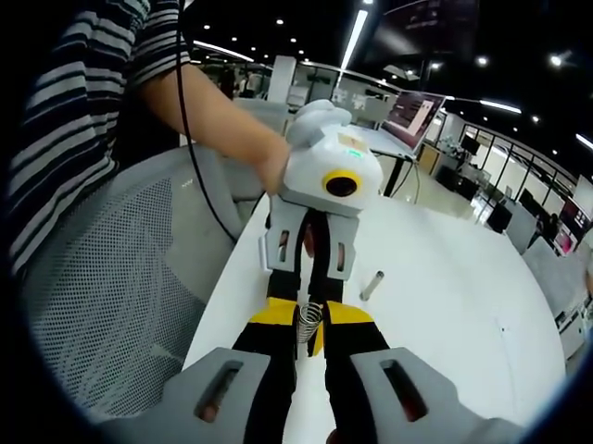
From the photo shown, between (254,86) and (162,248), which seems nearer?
(162,248)

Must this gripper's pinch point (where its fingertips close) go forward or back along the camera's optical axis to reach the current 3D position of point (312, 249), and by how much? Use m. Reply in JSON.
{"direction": "forward", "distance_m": 0.081}

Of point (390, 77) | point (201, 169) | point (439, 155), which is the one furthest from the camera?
point (390, 77)

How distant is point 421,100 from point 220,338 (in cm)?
85.3

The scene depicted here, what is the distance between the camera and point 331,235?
17.1cm

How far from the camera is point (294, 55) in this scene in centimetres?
443.2

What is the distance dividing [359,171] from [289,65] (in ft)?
20.673

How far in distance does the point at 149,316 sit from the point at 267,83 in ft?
20.566

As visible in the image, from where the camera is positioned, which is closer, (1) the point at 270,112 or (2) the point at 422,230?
(2) the point at 422,230

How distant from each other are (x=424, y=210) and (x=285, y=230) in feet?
2.051

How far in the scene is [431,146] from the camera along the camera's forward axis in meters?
4.191

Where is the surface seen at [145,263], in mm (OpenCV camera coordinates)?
(-179, 50, 163)

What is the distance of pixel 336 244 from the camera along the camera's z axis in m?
0.170

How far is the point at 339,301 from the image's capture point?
152 millimetres

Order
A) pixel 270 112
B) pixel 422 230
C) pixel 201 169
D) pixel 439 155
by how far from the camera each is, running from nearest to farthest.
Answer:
1. pixel 201 169
2. pixel 422 230
3. pixel 270 112
4. pixel 439 155

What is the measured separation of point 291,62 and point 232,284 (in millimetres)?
6321

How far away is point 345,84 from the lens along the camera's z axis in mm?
4721

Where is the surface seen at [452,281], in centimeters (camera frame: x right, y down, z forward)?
(33.0, 14.1, 33.2)

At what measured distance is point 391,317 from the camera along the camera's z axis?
25.0cm

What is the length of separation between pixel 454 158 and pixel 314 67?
15.457ft

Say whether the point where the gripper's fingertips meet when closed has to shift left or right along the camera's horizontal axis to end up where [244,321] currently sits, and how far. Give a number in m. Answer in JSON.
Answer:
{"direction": "left", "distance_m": 0.080}

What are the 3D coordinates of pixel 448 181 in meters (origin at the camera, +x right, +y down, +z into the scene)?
(3.728, -0.963, 4.042)

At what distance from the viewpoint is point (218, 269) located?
283 millimetres

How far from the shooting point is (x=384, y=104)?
461.3 cm

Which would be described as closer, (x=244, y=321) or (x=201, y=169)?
(x=244, y=321)

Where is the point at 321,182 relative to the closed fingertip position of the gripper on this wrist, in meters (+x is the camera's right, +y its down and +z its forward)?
(0.007, -0.088, 0.014)

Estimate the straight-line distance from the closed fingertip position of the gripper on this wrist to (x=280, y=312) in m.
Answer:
0.036
